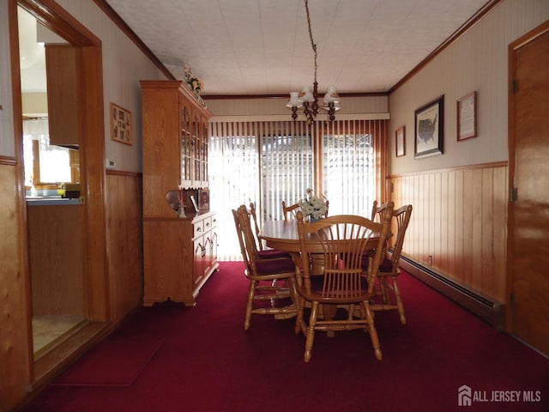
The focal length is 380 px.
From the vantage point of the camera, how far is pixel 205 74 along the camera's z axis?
4.82 metres

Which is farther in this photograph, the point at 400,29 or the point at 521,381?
the point at 400,29

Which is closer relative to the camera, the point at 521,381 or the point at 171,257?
the point at 521,381

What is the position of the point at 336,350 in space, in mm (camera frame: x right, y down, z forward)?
(420, 976, 2541)

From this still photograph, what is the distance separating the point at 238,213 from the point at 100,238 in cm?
110

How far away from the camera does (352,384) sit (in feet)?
6.92

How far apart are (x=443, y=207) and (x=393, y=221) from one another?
5.60ft

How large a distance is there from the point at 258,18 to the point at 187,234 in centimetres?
203

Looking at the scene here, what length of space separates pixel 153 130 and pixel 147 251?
44.8 inches

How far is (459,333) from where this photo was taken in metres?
2.81

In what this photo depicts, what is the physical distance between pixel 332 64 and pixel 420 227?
7.27ft

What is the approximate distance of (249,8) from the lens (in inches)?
120

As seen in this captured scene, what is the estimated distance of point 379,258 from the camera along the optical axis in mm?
2332

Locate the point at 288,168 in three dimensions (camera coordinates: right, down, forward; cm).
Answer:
(22, -58, 590)

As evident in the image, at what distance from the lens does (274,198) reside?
5.91m

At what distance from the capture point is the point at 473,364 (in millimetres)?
2324

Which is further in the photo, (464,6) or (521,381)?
(464,6)

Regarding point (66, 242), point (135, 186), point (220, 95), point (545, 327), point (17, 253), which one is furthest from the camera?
point (220, 95)

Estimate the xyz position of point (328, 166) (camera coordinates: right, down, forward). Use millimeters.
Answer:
(840, -612, 5902)

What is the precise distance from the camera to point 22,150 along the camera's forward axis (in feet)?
6.41

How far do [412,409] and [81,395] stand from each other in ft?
5.69

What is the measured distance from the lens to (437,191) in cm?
404

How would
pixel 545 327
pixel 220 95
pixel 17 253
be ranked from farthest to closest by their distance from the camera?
pixel 220 95, pixel 545 327, pixel 17 253
